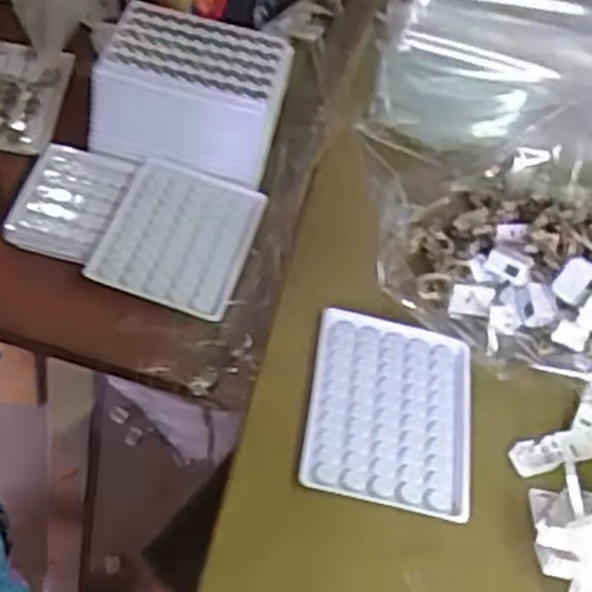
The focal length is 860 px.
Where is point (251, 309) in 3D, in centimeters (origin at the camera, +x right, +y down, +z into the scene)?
(-3.1, 1.0, 59.5)

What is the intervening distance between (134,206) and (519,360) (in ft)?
0.910

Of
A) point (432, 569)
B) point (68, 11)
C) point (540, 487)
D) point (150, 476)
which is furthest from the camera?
point (150, 476)

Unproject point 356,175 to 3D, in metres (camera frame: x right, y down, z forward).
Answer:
(0.042, -0.086, 0.635)

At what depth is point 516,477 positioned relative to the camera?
503 mm

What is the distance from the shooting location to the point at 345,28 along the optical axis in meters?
0.786

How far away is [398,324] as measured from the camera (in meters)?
0.542

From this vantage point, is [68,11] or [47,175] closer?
[47,175]

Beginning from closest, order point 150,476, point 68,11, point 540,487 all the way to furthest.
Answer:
point 540,487 → point 68,11 → point 150,476

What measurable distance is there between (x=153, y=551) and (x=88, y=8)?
0.649 meters

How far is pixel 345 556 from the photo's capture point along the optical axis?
0.436 meters

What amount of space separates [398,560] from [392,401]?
99mm

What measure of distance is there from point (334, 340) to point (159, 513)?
33.03 inches

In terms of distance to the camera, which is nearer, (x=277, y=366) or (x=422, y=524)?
(x=422, y=524)

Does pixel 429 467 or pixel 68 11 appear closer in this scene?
pixel 429 467

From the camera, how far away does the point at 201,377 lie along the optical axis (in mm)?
552

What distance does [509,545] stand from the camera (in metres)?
0.464

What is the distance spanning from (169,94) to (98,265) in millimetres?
135

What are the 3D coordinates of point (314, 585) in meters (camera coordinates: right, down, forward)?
(0.010, 0.146, 0.422)

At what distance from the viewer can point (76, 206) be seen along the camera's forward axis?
0.603m

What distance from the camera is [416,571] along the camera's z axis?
441 mm

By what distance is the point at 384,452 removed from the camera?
1.591 ft

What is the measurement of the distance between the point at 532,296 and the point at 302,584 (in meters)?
0.246
